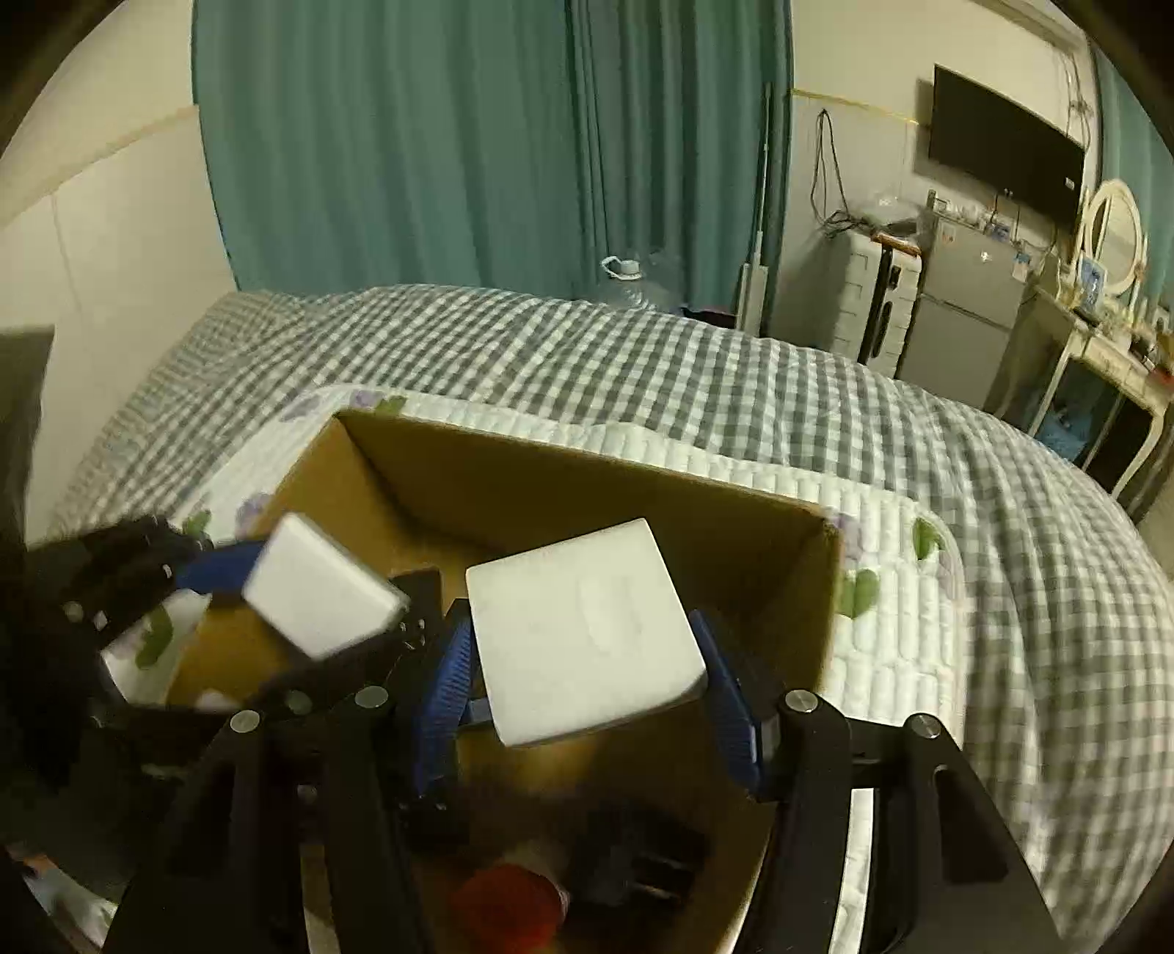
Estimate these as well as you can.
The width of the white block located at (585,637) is 4.9 cm.
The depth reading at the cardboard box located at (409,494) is 23.6 cm.
